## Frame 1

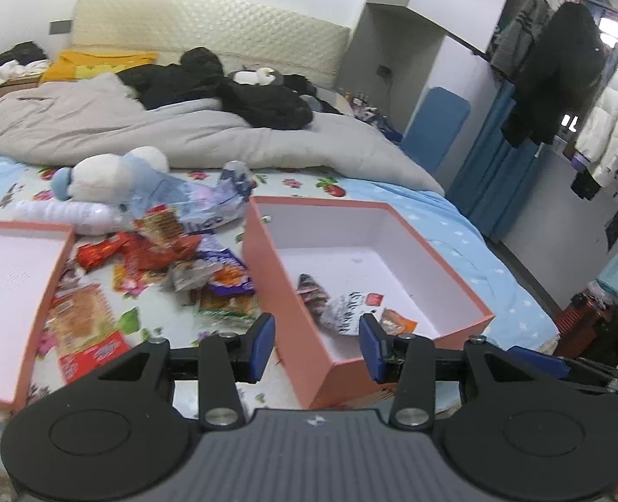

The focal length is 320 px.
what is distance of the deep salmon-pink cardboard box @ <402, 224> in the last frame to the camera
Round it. around 65 cm
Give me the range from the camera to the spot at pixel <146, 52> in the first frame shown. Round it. around 149 cm
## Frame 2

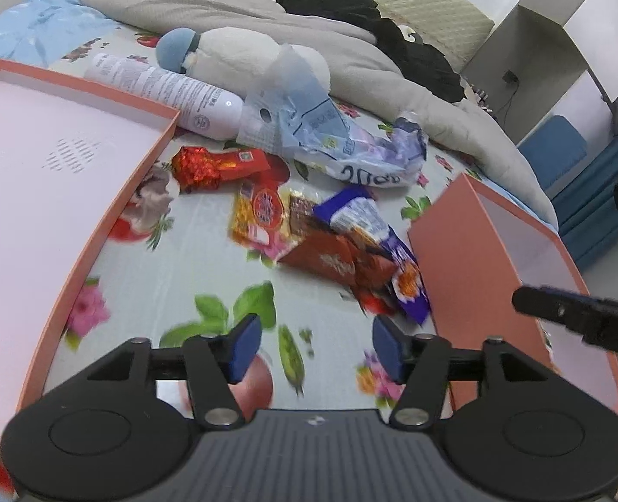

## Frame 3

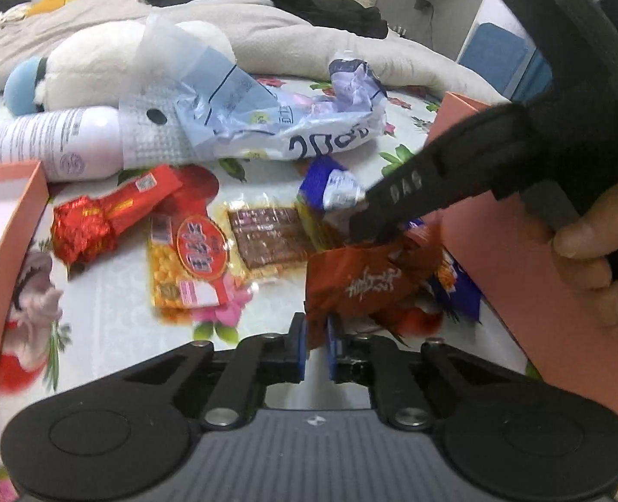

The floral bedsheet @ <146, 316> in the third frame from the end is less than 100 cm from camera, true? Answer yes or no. yes
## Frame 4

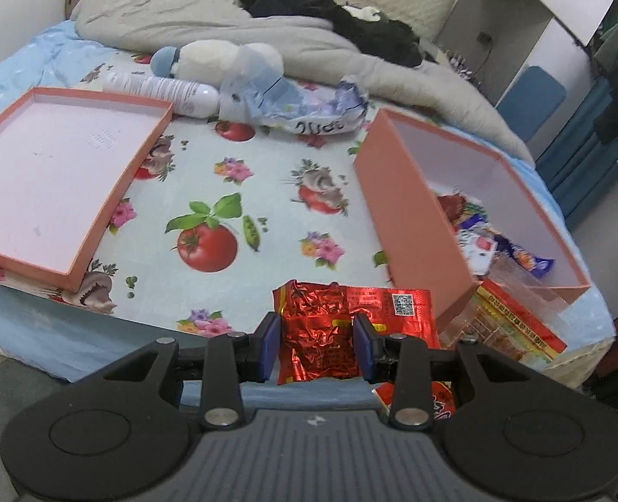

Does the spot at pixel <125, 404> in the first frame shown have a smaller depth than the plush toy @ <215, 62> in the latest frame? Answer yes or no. yes
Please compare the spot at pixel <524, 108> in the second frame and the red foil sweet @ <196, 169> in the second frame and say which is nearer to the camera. the red foil sweet @ <196, 169> in the second frame
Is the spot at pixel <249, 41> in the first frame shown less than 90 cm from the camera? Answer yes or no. no
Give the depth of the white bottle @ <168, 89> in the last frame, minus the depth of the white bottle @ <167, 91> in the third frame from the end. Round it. 15 cm
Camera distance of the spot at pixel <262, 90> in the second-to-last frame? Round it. around 30 cm
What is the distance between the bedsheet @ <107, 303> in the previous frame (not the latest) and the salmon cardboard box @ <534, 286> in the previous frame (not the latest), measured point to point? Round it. around 28 cm
